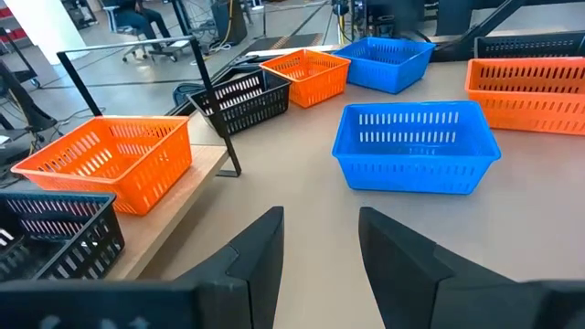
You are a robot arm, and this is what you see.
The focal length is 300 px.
The vertical direction in the picture that takes the blue basket located at (x=413, y=146) to the black basket located at (x=61, y=255) is down.
Moving the blue basket located at (x=413, y=146) over to the black basket located at (x=61, y=255) requires a horizontal shift in the frame to the left.
Judged by distance to the camera, the black basket located at (x=61, y=255) versus the blue basket located at (x=413, y=146) is closer.
